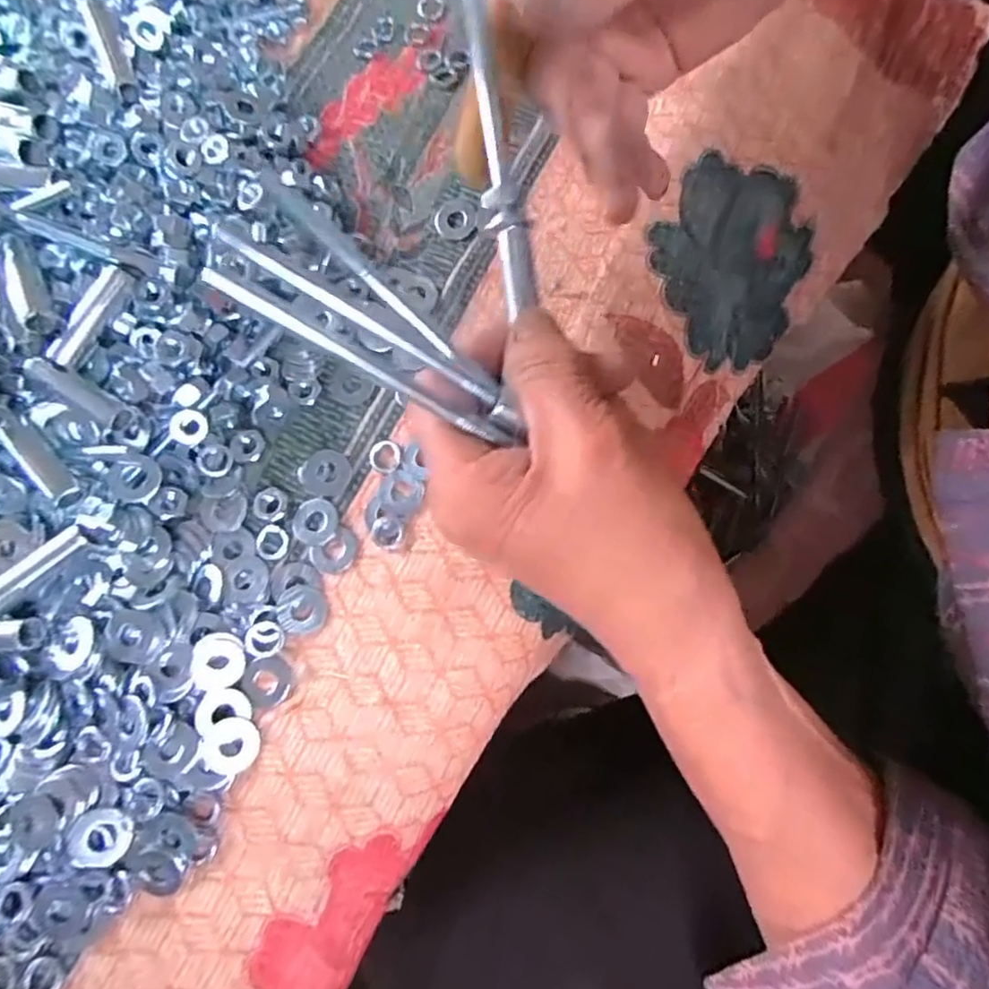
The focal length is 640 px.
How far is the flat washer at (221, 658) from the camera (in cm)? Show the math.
Edges: (217, 632), (217, 690)
Real span ~ 2.2 cm
Span in the image = 690 - 632 = 58 px
Depth = focal length * real span / span in the image = 640 * 2.2 / 58 = 24.3 cm
